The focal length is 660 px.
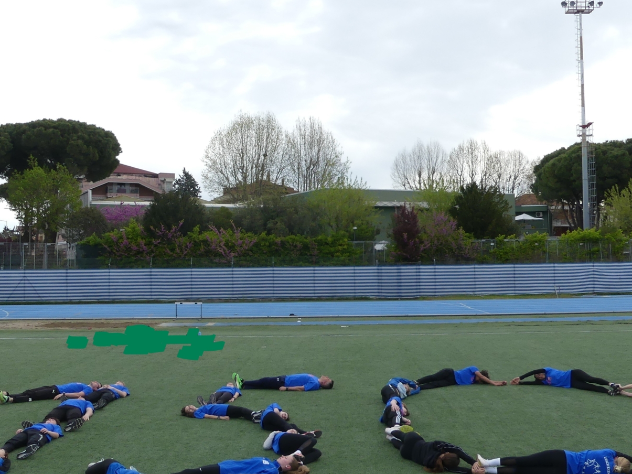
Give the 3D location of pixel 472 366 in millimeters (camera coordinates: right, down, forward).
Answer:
(2891, 2393, 12143)

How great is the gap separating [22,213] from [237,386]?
40.4 m

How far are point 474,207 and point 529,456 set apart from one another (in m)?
38.8

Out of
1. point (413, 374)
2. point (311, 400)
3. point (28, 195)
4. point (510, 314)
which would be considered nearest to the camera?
point (311, 400)

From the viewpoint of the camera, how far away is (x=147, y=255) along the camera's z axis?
34.5m

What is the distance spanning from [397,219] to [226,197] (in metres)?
25.5

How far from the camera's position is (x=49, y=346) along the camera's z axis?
54.0ft

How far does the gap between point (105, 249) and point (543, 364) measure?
26773 millimetres

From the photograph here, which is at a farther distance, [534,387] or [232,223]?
[232,223]

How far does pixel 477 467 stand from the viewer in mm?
6411

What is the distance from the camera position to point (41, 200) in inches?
1796

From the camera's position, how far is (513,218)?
176 ft

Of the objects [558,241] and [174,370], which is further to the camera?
[558,241]

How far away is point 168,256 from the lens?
113 feet

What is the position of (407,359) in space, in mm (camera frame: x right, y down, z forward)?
(1893, 2526, 13594)

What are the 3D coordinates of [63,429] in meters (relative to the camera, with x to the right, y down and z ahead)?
(-3.15, 2.41, 8.27)

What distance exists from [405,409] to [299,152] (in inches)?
1980

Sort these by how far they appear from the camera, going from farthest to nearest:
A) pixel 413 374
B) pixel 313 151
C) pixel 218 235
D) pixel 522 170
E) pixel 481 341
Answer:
1. pixel 522 170
2. pixel 313 151
3. pixel 218 235
4. pixel 481 341
5. pixel 413 374

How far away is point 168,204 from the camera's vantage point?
38199 mm

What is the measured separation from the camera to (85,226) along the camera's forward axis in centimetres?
4540

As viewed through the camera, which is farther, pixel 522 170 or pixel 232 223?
pixel 522 170

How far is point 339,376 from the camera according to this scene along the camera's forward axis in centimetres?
1178

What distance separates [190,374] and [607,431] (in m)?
7.23
